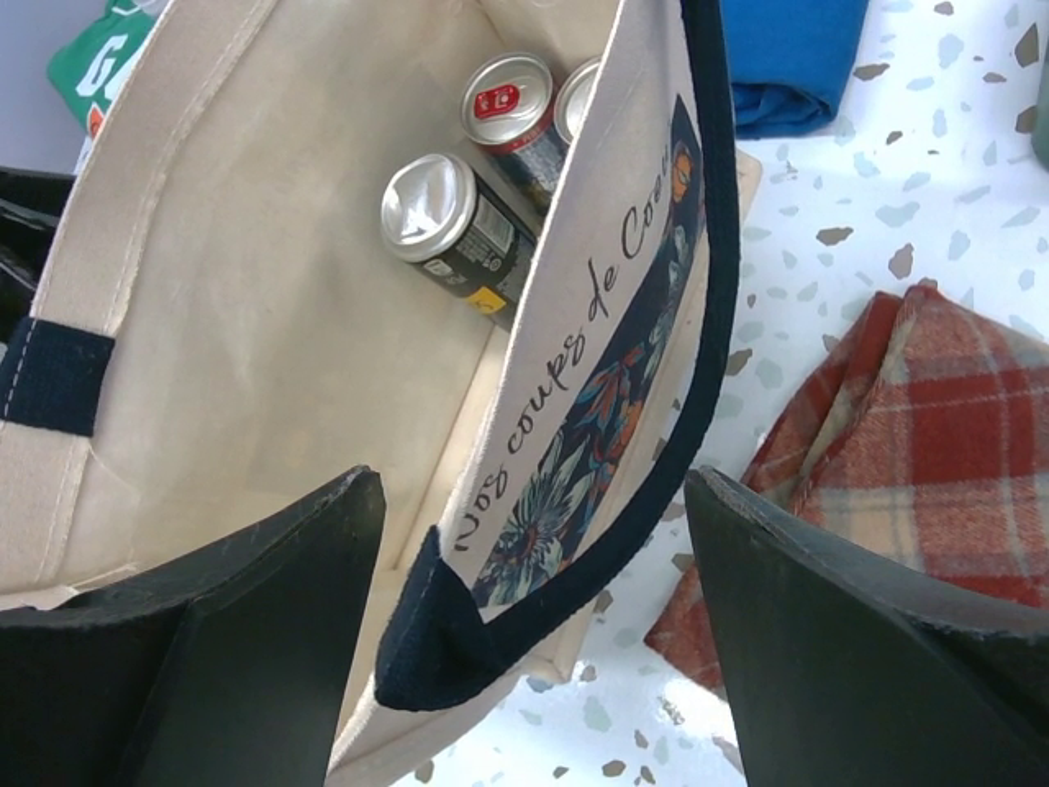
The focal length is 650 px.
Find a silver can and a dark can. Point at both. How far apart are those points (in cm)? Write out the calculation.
Silver can: at (569, 94), depth: about 30.5 cm
Dark can: at (446, 222), depth: about 29.7 cm
Gap across the image: about 8.5 cm
Depth gap = 30.5 - 29.7 = 0.8 cm
Total distance = sqrt(gap across the image^2 + depth gap^2) = sqrt(8.5^2 + 0.8^2) = 8.5 cm
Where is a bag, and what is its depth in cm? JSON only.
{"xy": [227, 345], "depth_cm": 28.4}
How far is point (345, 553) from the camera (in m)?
0.122
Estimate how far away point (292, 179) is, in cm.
29.8
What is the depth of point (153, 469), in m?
0.255
